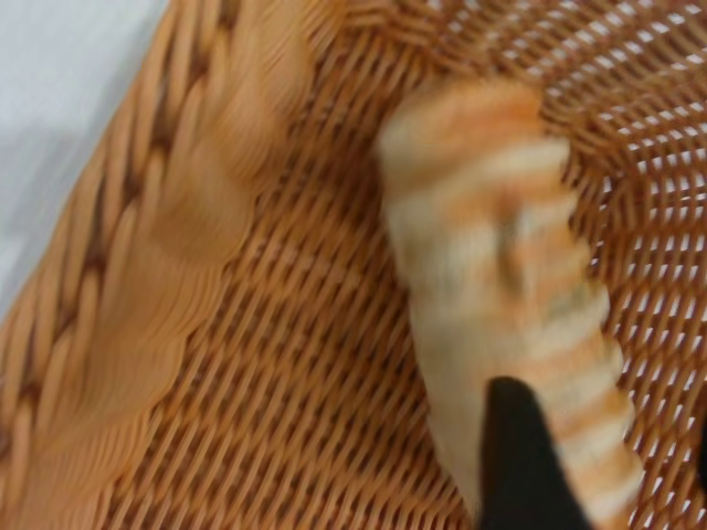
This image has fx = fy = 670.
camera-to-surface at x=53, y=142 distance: 0.203 m
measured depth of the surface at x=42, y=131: 0.202 m
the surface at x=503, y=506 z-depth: 0.083 m
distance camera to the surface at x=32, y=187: 0.201 m
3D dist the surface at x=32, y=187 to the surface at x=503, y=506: 0.173 m
